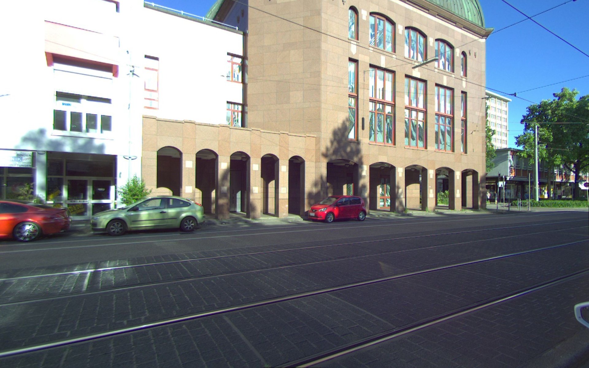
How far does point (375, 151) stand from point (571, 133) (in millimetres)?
40175

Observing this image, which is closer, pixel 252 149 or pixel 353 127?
pixel 252 149

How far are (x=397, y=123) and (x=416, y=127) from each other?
2516 mm

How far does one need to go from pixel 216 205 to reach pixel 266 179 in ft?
17.2

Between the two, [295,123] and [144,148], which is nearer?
[144,148]

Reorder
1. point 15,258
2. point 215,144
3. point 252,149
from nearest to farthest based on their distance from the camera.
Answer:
point 15,258, point 215,144, point 252,149

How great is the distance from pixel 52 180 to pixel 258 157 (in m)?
12.1

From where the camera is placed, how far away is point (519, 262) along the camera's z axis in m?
6.51

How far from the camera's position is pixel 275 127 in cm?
1964

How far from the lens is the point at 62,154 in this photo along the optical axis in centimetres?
1262

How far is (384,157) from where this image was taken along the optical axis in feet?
73.3

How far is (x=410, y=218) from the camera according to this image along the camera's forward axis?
19.0 meters

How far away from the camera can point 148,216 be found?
11965 mm

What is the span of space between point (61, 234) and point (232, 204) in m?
11.0

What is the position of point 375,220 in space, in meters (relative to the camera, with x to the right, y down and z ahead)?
(4.68, 1.99, 18.07)

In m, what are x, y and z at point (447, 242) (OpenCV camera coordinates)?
(4.49, 1.62, 9.01)

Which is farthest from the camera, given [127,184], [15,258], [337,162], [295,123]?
[337,162]

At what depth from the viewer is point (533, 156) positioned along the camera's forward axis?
140 ft

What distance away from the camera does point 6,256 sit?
8.81 metres

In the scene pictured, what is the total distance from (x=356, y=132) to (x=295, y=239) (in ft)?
40.3

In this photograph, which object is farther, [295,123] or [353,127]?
[353,127]

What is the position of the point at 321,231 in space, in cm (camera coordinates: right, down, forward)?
(106, 186, 1280)

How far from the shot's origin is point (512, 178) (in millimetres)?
51581
